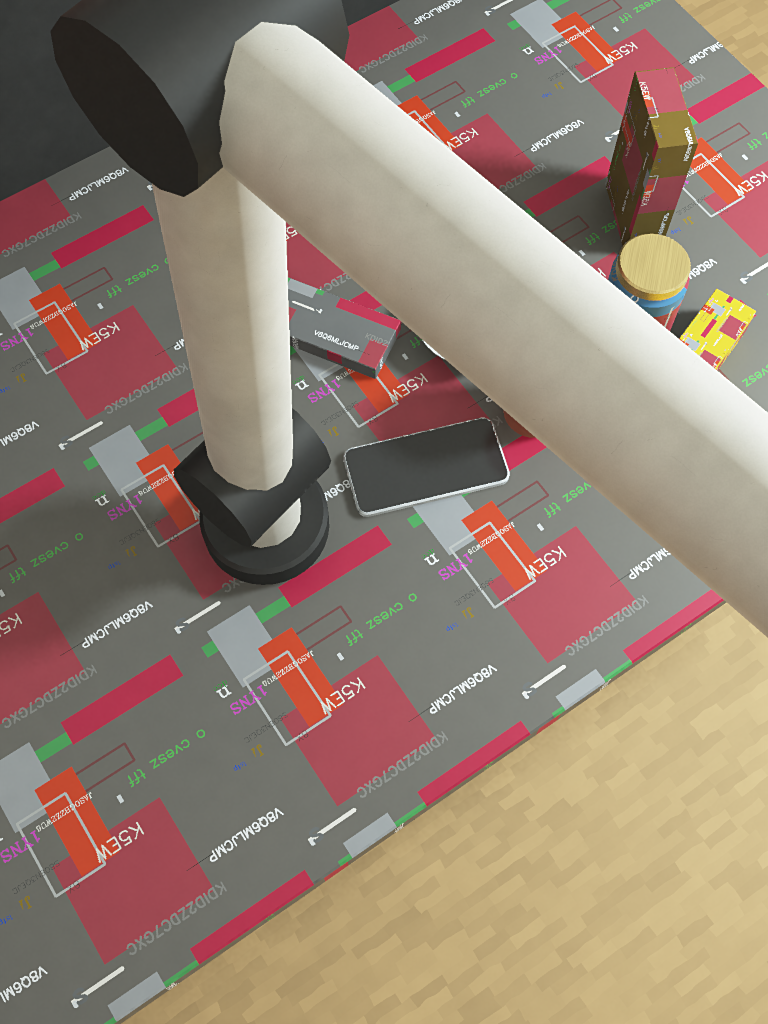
**The surface at 480,165 is how far from the camera?**
about 129.4 cm

**When you look at this picture and think about how far things are from the camera, which would you say is nearer, the box near 650,155 or the surface at 698,118?**
the box near 650,155

**What's the distance to the phone near 425,467 from the camera position?**
about 113.6 cm

**Find the depth of the surface at 257,942.**
about 154.6 cm

**How far does the surface at 295,981 lie from the point of view of this shot?**
about 152.6 cm

**What's the range from the camera to the surface at 683,527?**
about 47.2 cm

**Guess how far the surface at 682,284 is from the lens.**
about 109.6 cm

**What's the depth of the surface at 666,396 in this frame?**
about 46.5 cm

